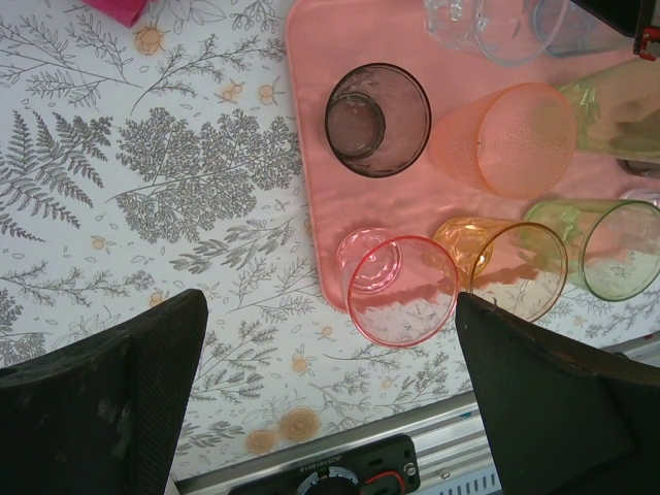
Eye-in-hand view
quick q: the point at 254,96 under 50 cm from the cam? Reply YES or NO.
YES

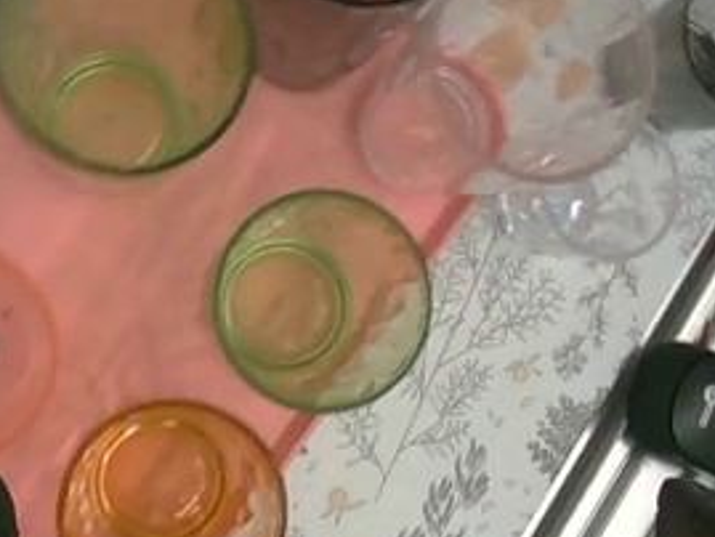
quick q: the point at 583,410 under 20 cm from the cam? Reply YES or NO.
NO

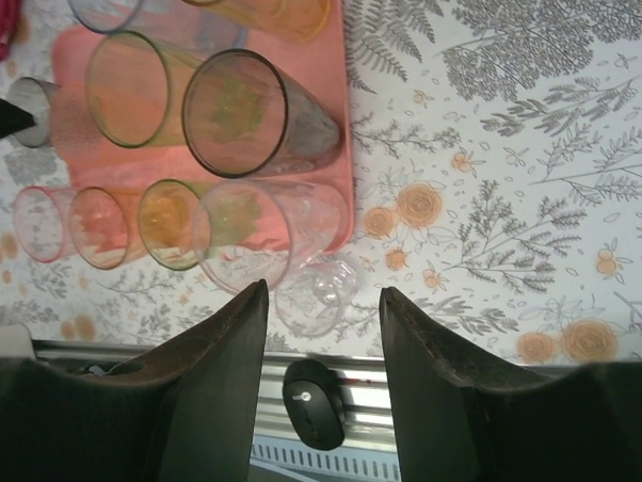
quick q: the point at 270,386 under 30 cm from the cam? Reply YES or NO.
NO

